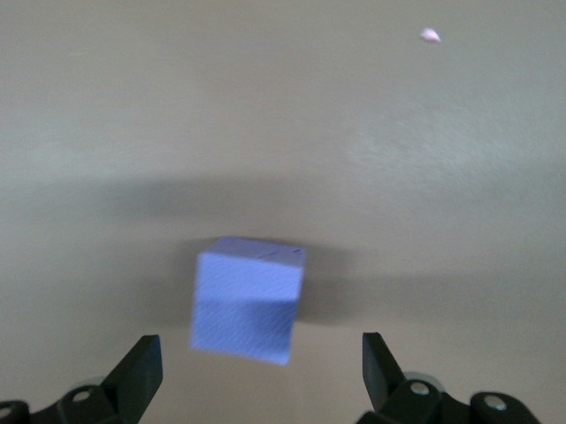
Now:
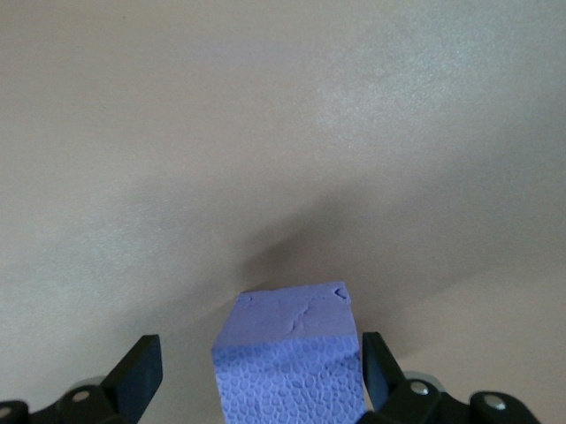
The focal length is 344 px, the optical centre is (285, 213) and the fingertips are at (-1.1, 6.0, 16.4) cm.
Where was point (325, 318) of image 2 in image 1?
[283, 258]
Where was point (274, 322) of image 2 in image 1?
[248, 252]
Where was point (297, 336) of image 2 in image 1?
[264, 260]
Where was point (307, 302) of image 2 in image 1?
[273, 250]
